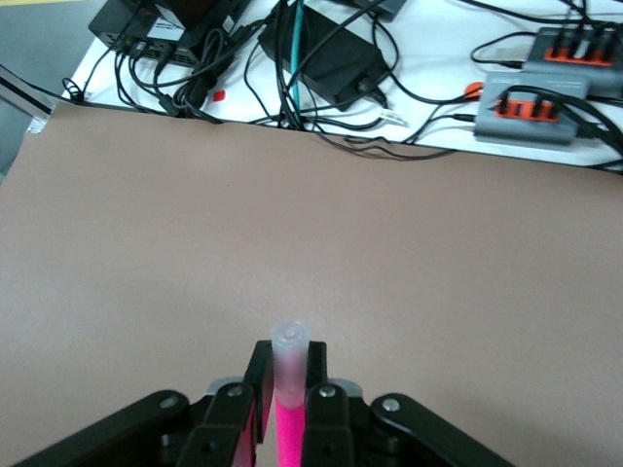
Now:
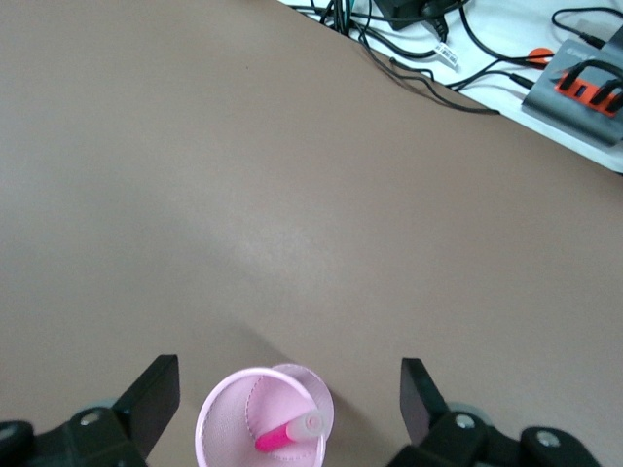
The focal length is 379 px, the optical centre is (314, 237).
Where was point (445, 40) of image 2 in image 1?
[386, 106]
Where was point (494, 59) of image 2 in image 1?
[436, 106]
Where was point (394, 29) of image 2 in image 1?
[342, 111]
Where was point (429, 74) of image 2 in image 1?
[382, 139]
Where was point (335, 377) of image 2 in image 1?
hidden
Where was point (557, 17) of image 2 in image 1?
[475, 54]
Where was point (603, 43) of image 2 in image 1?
[522, 63]
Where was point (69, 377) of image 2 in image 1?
out of view
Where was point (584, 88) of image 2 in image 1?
[521, 105]
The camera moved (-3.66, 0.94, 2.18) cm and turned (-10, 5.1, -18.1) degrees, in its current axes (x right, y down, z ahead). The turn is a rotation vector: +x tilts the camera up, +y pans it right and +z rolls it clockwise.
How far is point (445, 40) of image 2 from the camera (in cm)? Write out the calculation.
Match in image 1: (386, 106)
Lens distortion: small
With the camera's turn undone = (386, 106) rotated by (10, -5.1, 18.1) degrees = (406, 57)
Shift in x = 406 - 445 = -39 px
Pixels from centre = 406 - 314 = 92 px
Depth = (focal length × move right - pixels from centre × move ahead) / shift = (379 × (-3.66) - 92 × 2.18) / (-39) = (-1387.14 - 200.56) / (-39) = -1587.7 / (-39) = 40.7 cm
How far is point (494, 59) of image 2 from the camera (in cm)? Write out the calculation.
Match in image 1: (436, 106)
Lens distortion: small
With the camera's turn undone = (436, 106) rotated by (10, -5.1, 18.1) degrees = (453, 75)
Shift in x = 453 - 494 = -41 px
Pixels from centre = 453 - 314 = 139 px
Depth = (focal length × move right - pixels from centre × move ahead) / shift = (379 × (-3.66) - 139 × 2.18) / (-41) = (-1387.14 - 303.02) / (-41) = -1690.16 / (-41) = 41.2 cm
